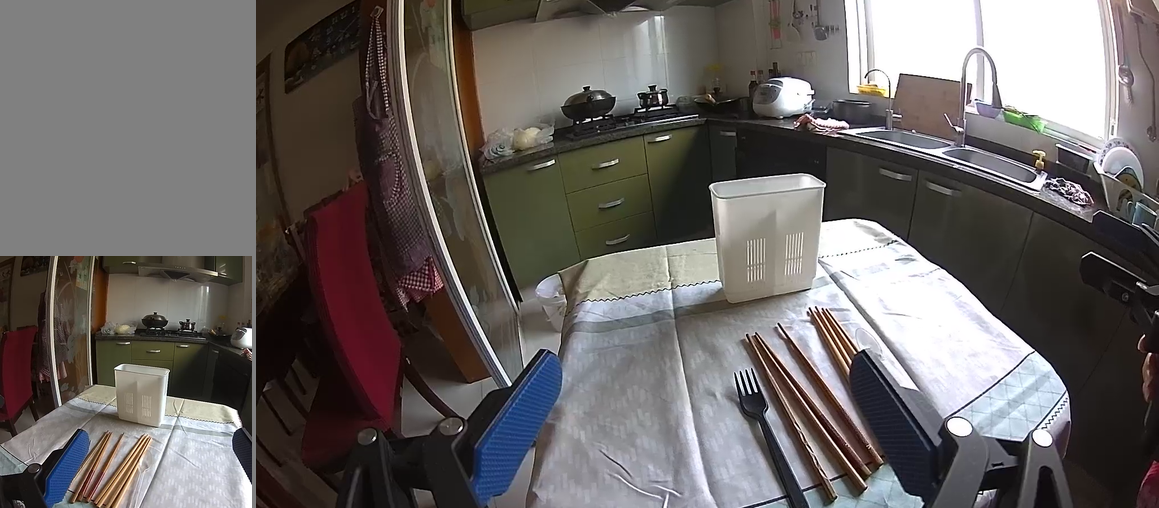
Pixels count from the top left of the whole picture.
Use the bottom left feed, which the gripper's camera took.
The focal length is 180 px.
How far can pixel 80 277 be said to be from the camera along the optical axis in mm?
1286

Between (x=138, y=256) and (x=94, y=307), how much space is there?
79.1 centimetres

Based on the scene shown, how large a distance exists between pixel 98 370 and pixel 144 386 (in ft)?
5.347

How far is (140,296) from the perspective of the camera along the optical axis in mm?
2180

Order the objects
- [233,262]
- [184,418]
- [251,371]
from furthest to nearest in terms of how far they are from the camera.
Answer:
1. [233,262]
2. [251,371]
3. [184,418]

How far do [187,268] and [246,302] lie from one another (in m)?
0.837

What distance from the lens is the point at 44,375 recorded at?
145.9 centimetres

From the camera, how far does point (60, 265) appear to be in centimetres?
89.5

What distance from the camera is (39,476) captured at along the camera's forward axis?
0.234ft

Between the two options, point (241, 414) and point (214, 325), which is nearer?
point (241, 414)

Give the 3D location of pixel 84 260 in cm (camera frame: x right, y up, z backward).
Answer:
(-41.7, 105.0, -124.4)

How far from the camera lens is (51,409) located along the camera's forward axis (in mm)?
1949

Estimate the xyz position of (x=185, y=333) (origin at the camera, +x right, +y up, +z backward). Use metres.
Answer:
(0.706, 0.602, -2.003)

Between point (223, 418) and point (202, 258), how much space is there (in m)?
2.428

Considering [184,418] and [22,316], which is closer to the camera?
[184,418]

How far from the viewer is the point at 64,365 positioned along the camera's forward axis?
1218mm

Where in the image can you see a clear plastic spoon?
(138, 483)

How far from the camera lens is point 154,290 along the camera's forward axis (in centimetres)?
213.0
